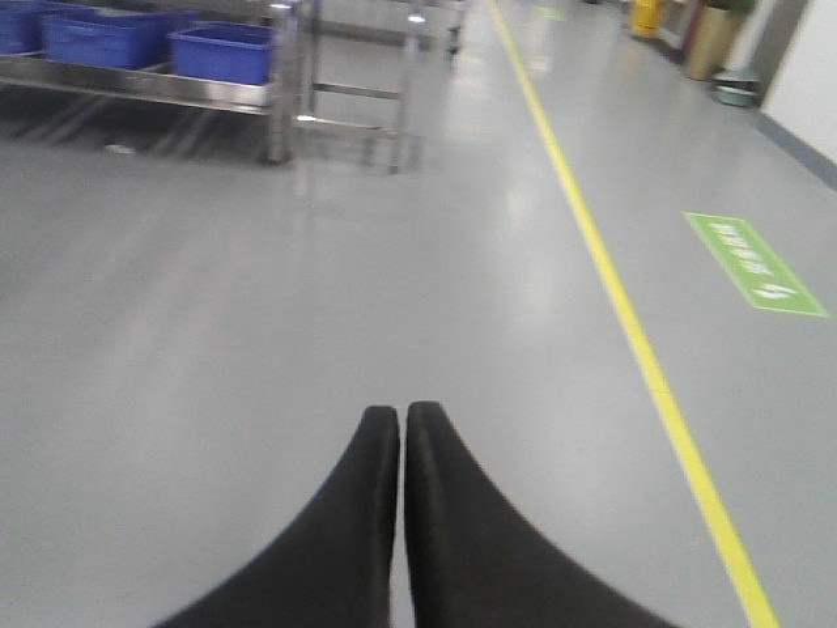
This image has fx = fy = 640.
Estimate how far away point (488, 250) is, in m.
2.305
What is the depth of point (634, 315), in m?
2.047
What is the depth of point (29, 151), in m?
2.560
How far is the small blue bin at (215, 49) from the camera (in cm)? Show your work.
Physical span ≈ 35.0 cm
Endpoints: (172, 45), (269, 56)
Apparent span = √((269 − 172)² + (56 − 45)²) = 98 px
Depth = focal length × physical span / apparent span = 640 × 35.0 / 98 = 228.6 cm
